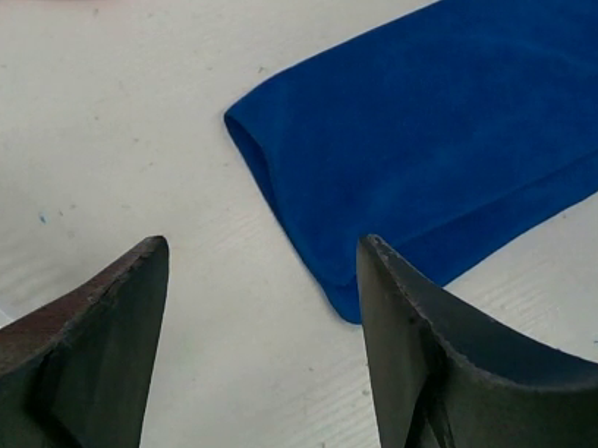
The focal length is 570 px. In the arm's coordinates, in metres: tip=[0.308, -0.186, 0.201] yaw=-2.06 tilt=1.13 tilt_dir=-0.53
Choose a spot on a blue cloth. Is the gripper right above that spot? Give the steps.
Blue cloth: pixel (437, 135)
Where the gripper would land: (253, 283)
Offset right in the image ~ 0.114 m
Offset up in the image ~ 0.092 m
Image right, in the arm's axes = (cos(yaw), sin(yaw)) = (cos(-2.06), sin(-2.06)) = (-0.470, -0.883)
Image up, in the arm's axes = (-sin(yaw), cos(yaw)) = (0.883, -0.470)
Move = offset right * image right + offset up * image up = 0.114 * (-0.470, -0.883) + 0.092 * (0.883, -0.470) = (0.028, -0.144) m
New position = tip + move = (0.308, -0.186) + (0.028, -0.144) = (0.336, -0.330) m
Distance to move = sqrt(0.028**2 + (-0.144)**2) = 0.147 m
Lined up (within 0.02 m)? 0.147 >= 0.02, so no
